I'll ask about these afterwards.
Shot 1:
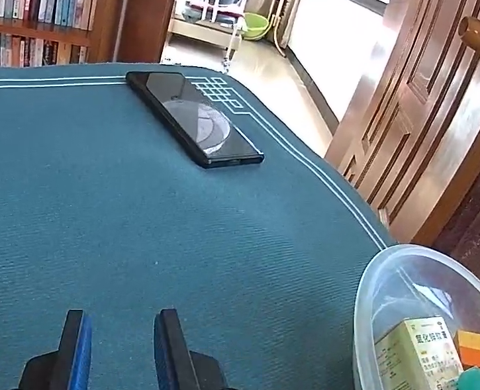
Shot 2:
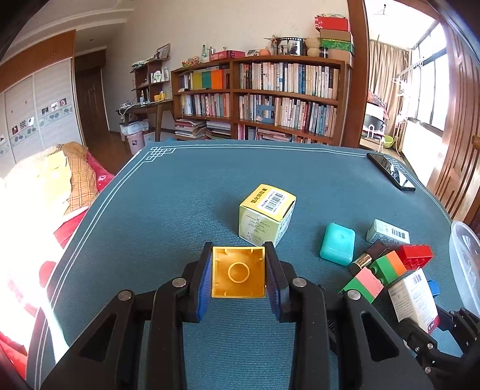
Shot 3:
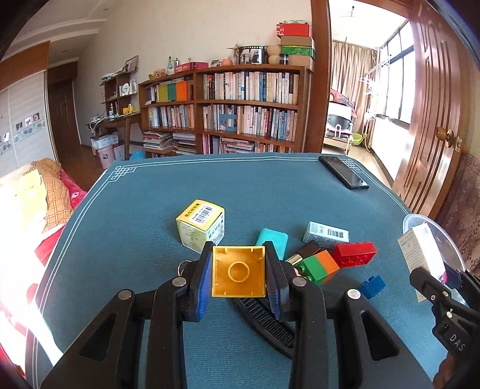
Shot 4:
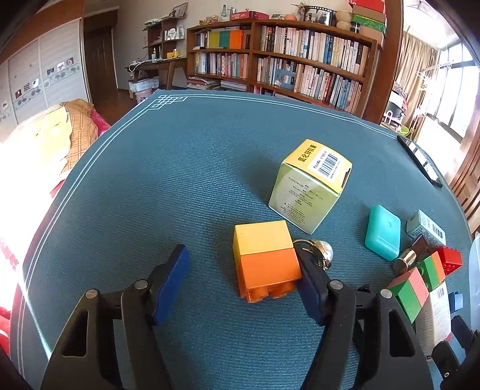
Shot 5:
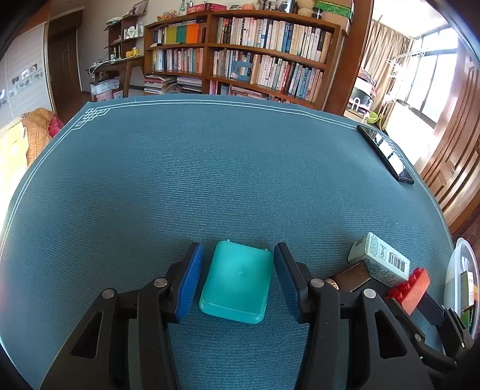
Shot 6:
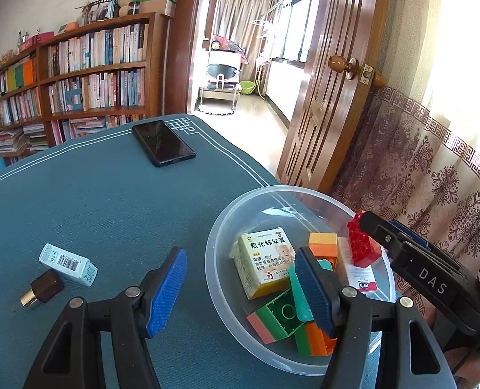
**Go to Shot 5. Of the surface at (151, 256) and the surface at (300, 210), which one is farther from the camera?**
The surface at (300, 210) is further.

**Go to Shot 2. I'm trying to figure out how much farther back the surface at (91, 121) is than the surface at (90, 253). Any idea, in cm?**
292.3 centimeters.

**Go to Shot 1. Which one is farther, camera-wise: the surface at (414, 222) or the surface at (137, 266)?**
the surface at (414, 222)

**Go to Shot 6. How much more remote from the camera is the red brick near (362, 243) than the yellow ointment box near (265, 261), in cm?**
The red brick near (362, 243) is farther by 3.3 centimeters.

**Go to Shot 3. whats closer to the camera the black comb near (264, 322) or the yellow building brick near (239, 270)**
It looks like the yellow building brick is nearer.

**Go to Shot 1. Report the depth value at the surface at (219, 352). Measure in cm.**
21.0 centimeters, roughly.

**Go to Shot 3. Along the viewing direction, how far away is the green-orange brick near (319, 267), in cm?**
About 18.4 centimeters.

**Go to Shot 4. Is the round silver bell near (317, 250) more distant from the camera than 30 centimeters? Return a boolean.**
false

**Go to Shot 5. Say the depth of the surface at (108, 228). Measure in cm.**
It's 12.3 centimeters away.

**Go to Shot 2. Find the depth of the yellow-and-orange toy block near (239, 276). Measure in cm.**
9.9 centimeters or so.

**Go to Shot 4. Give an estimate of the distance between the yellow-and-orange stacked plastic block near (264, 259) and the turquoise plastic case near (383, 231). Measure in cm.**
Approximately 11.9 centimeters.

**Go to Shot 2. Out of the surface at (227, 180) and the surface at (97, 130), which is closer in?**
The surface at (227, 180) is closer to the camera.

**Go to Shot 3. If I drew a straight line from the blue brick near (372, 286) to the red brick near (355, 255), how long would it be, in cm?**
roughly 5.1 centimeters

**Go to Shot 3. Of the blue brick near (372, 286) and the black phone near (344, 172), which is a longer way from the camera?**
That's the black phone.

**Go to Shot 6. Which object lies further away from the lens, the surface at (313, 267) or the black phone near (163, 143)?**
The black phone near (163, 143) sits farther back.

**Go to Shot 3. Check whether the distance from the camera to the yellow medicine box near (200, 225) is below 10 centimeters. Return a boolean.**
false

